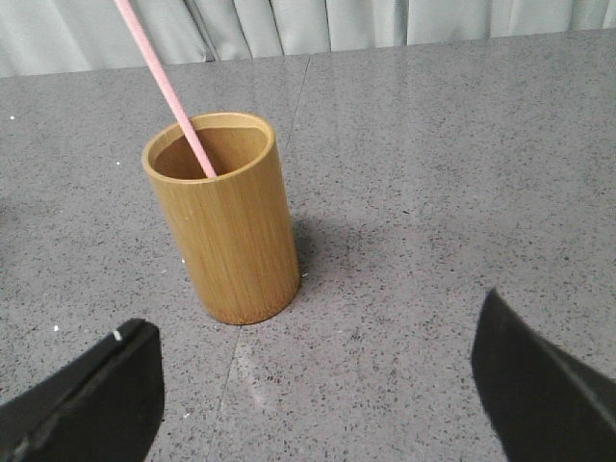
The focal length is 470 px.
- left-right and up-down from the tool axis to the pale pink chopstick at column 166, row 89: left by 9.3 centimeters and up by 4.3 centimeters
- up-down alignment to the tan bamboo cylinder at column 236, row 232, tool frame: down by 3.7 centimeters
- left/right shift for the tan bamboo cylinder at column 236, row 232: left by 4.6 centimeters
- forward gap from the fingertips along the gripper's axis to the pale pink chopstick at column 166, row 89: 21.4 centimeters
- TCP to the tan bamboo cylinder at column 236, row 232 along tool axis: 16.9 centimeters
